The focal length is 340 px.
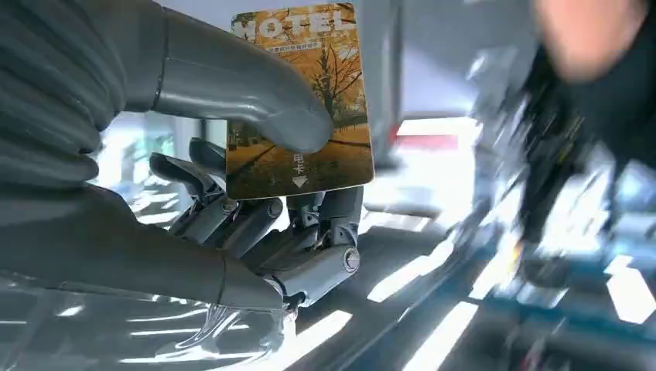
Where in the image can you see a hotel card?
(337, 83)

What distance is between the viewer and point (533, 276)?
1.837m

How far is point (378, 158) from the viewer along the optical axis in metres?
1.283
